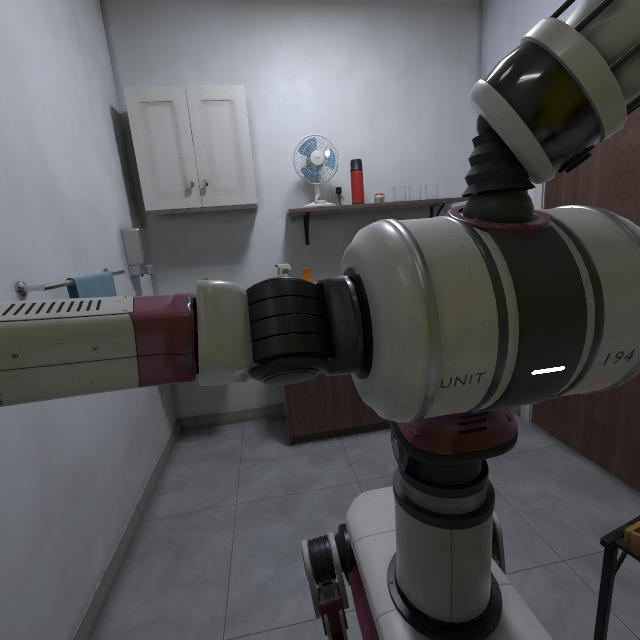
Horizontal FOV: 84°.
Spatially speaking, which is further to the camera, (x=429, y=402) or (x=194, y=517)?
(x=194, y=517)

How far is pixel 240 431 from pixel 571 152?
2329 millimetres

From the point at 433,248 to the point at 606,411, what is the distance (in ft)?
6.15

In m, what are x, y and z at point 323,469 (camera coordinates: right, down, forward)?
(0.019, 0.799, 1.878)

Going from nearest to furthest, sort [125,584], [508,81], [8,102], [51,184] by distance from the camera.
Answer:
1. [508,81]
2. [8,102]
3. [51,184]
4. [125,584]

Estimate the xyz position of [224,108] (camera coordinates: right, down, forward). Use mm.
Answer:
(-505, -1118, 1858)

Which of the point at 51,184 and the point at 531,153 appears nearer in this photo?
the point at 531,153

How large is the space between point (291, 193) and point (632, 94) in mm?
2040

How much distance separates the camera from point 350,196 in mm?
2263

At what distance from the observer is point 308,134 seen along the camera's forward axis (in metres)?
2.15

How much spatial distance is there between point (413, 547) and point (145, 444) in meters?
1.63

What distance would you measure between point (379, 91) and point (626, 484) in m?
2.45

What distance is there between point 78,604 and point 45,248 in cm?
113.9

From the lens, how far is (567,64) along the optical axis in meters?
0.28

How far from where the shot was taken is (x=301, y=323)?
35.1 cm

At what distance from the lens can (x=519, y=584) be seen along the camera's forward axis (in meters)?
1.20

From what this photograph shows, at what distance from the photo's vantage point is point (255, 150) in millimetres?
2117

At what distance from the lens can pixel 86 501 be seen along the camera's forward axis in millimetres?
1215

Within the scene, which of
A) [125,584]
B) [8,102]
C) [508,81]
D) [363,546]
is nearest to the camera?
[508,81]

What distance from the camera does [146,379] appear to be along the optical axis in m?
0.32

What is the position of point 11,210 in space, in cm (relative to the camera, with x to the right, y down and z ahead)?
(-88.5, -31.4, 100.8)

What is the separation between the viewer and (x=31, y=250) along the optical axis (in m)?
1.08
